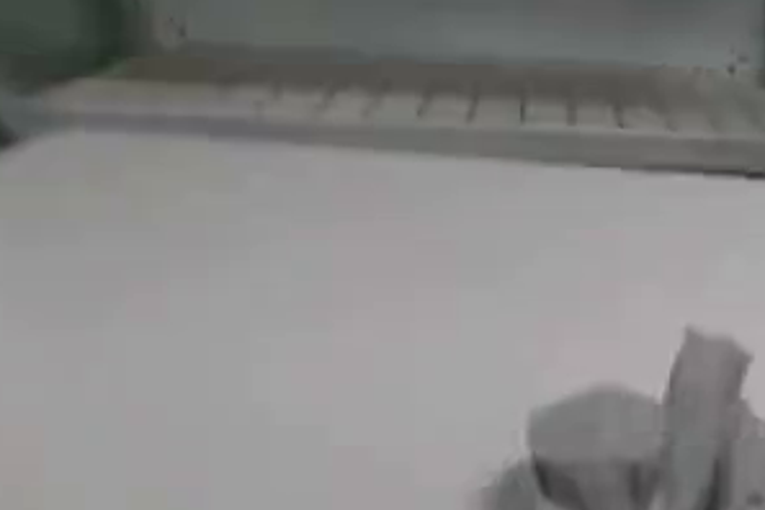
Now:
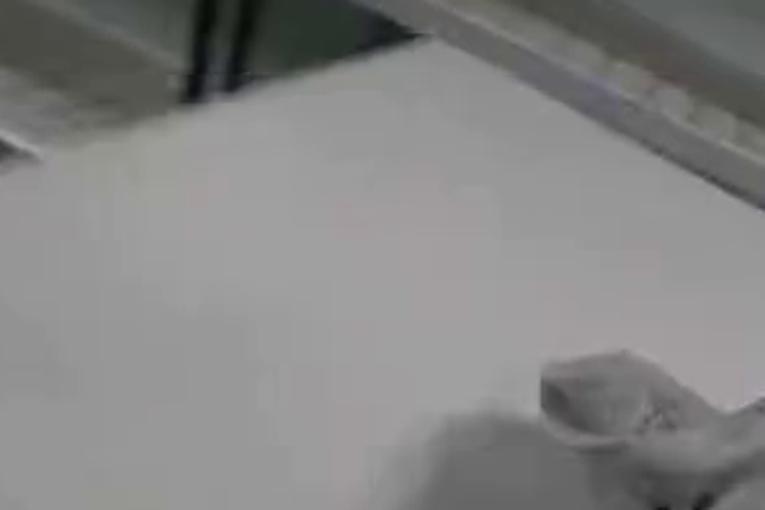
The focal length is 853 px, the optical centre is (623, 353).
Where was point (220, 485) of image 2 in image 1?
out of view
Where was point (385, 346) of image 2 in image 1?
out of view
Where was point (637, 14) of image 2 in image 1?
[352, 48]
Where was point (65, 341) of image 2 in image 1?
out of view
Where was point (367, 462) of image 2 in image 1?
out of view
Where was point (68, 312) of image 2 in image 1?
out of view
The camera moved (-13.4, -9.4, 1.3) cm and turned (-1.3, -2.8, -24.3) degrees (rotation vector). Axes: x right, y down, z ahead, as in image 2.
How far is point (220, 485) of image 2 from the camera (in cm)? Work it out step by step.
In image 1: out of view, so can't triangulate
Estimated depth ~ 22.4 cm
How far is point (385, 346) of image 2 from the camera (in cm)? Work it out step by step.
In image 1: out of view, so can't triangulate
Estimated depth ~ 29.9 cm
